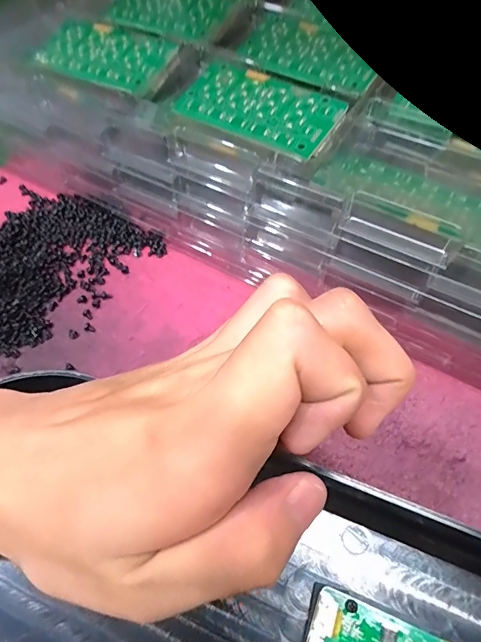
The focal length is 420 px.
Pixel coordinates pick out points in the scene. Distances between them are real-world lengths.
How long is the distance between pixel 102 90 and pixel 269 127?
0.325 feet

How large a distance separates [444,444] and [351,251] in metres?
0.12

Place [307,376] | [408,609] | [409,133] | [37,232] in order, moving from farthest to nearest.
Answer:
[37,232], [409,133], [408,609], [307,376]

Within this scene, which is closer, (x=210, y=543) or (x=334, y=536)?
(x=210, y=543)

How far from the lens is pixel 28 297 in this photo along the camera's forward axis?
0.909 ft

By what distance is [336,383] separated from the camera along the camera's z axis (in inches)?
3.82

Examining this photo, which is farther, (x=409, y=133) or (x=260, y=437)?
(x=409, y=133)

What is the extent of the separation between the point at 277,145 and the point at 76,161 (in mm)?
165

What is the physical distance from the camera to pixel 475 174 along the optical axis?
0.801ft

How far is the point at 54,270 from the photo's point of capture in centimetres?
28.9

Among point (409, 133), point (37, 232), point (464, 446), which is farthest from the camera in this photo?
point (37, 232)

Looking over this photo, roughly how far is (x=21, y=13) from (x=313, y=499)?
387 millimetres

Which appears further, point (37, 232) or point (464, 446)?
point (37, 232)

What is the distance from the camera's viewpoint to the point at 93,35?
0.28m

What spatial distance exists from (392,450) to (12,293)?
25.2 centimetres

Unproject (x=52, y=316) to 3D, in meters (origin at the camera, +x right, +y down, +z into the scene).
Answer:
(-0.122, -0.003, 0.273)

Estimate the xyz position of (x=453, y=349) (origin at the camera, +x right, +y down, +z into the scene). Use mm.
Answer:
(120, 16, 238)

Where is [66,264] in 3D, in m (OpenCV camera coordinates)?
(-0.121, -0.039, 0.293)

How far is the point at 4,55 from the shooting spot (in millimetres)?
296

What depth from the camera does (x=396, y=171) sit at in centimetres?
23.8

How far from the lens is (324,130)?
22.9 cm

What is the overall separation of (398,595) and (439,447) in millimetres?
75

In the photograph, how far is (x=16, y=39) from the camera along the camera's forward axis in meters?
0.30
